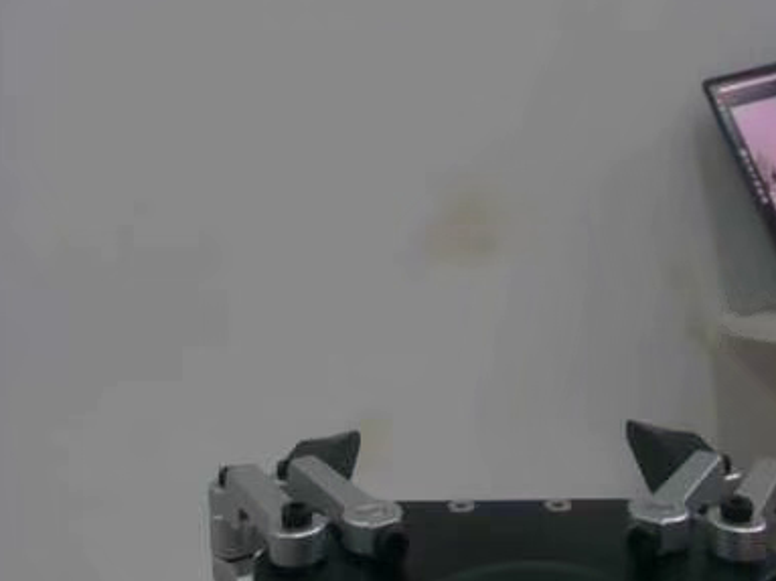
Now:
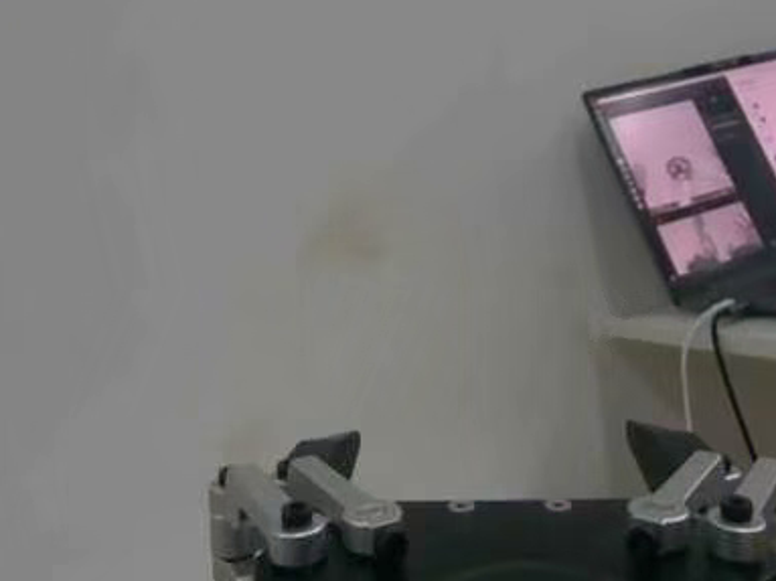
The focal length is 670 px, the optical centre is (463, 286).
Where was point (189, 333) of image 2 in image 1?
[311, 326]
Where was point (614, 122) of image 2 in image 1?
[737, 111]
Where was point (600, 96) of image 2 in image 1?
[722, 84]
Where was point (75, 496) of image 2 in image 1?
[210, 478]
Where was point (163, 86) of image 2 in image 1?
[287, 87]
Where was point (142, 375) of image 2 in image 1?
[269, 366]
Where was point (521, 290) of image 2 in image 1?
[635, 286]
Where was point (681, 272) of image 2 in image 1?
out of view
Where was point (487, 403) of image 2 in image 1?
[599, 400]
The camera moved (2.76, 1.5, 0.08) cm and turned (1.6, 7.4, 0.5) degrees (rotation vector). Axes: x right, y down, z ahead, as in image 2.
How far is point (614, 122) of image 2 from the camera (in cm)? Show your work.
In image 1: (737, 111)
Lens distortion: small
With the camera's turn undone = (737, 111) rotated by (-1.6, -7.4, -0.5) degrees = (638, 136)
Disparity in x = 638 - 614 = 24 px
Pixels from centre = 638 - 463 = 175 px
Depth = (focal length × move right - pixels from centre × move ahead) / disparity = (670 × 2.76 - 175 × 0.08) / 24 = (1849.2 - 14) / 24 = 1835.2 / 24 = 76.5 cm
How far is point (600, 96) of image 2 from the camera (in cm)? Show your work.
In image 1: (722, 84)
Lens distortion: small
With the camera's turn undone = (722, 84) rotated by (-1.6, -7.4, -0.5) degrees = (624, 110)
Disparity in x = 624 - 600 = 24 px
Pixels from centre = 624 - 463 = 161 px
Depth = (focal length × move right - pixels from centre × move ahead) / disparity = (670 × 2.76 - 161 × 0.08) / 24 = (1849.2 - 12.88) / 24 = 1836.32 / 24 = 76.5 cm
